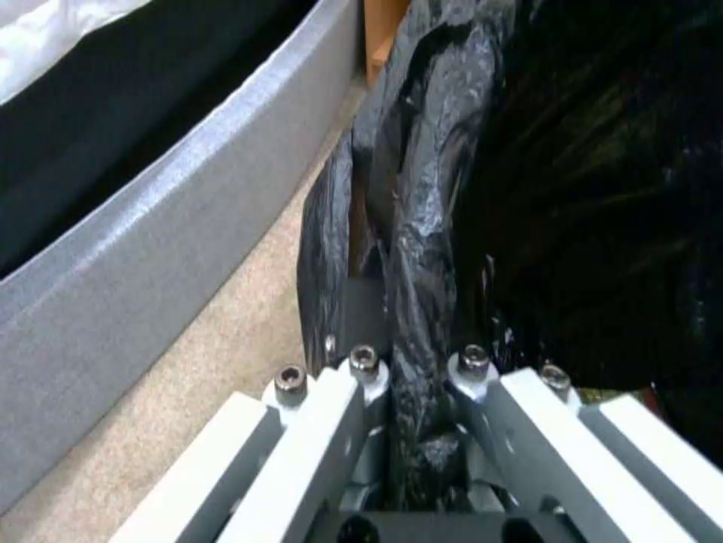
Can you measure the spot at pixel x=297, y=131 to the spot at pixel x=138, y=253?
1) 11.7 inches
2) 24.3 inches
1
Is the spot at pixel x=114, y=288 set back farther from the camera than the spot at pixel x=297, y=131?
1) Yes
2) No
2
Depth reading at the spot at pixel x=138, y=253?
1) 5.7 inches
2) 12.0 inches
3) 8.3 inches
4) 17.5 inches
4
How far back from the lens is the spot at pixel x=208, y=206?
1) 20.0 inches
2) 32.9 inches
1
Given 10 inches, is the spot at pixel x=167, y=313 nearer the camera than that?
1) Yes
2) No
2
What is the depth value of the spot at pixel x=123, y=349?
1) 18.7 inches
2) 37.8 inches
1
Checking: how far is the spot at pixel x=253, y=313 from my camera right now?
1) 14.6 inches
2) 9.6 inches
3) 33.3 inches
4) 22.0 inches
4
